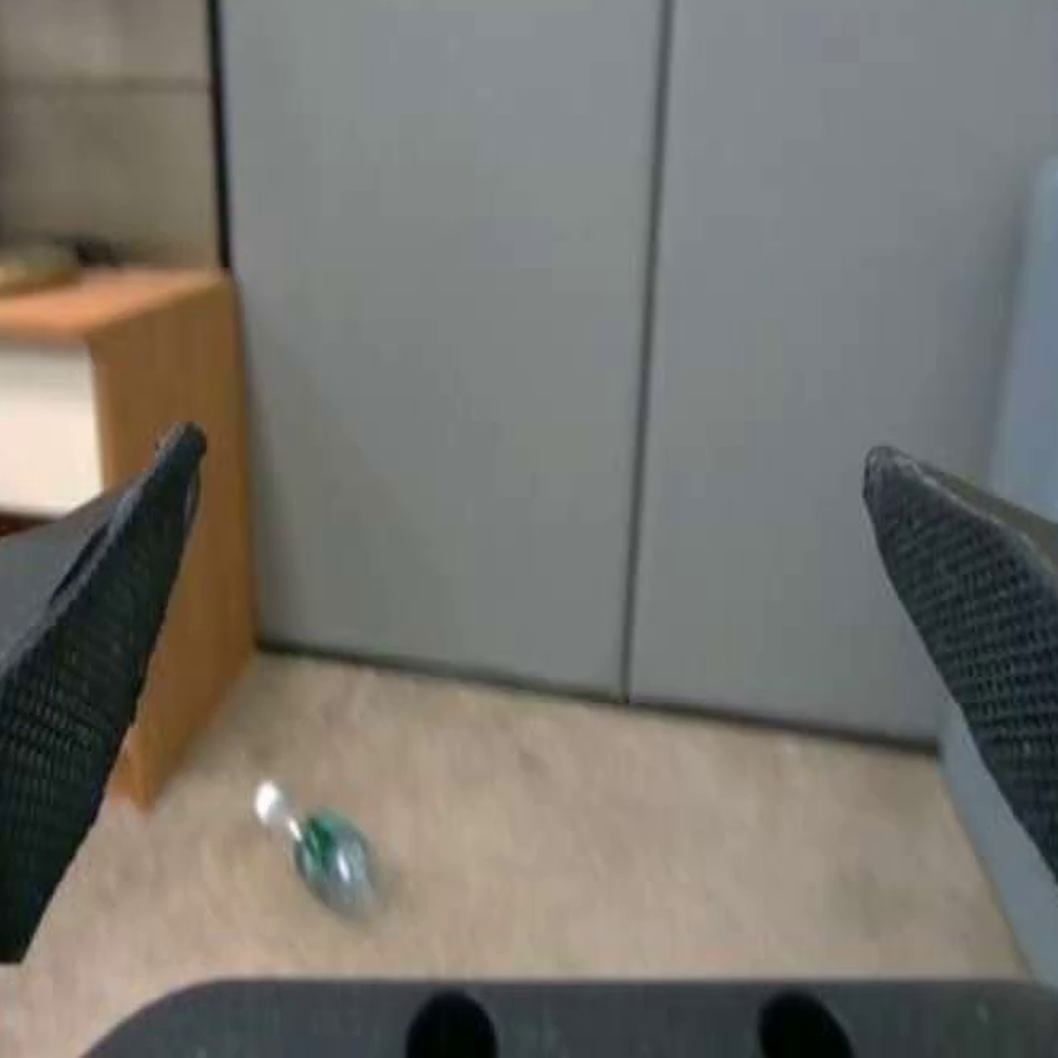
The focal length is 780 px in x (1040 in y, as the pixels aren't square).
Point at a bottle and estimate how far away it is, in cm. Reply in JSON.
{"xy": [325, 853], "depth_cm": 74.3}
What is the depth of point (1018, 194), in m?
0.813
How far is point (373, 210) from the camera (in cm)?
96.6
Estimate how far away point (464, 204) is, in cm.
94.2
